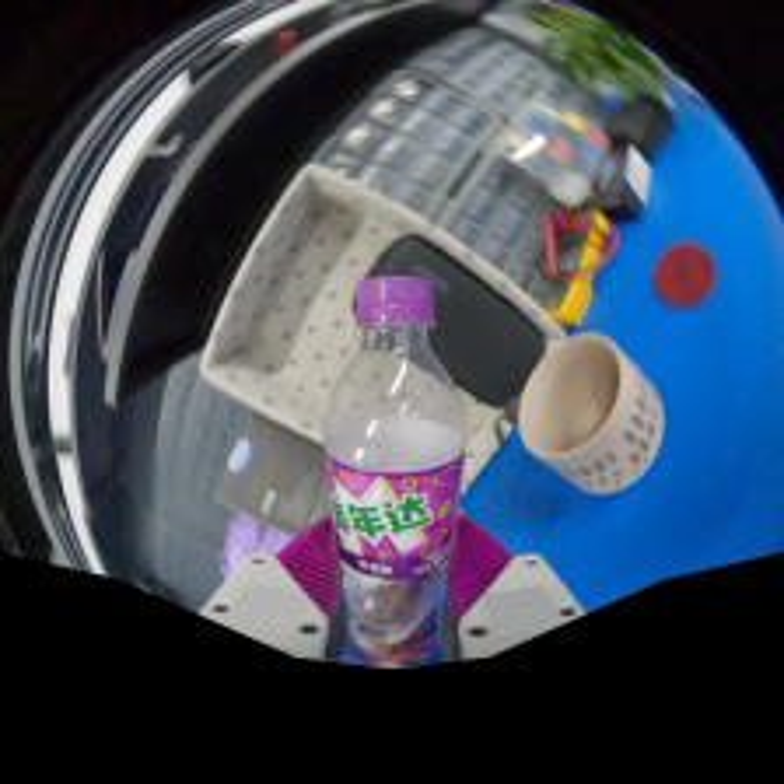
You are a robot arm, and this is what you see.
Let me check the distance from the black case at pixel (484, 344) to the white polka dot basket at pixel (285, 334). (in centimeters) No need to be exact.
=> 23 centimetres
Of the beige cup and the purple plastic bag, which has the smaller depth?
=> the beige cup
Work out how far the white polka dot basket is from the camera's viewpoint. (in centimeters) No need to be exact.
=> 35 centimetres
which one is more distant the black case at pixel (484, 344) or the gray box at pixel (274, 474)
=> the gray box
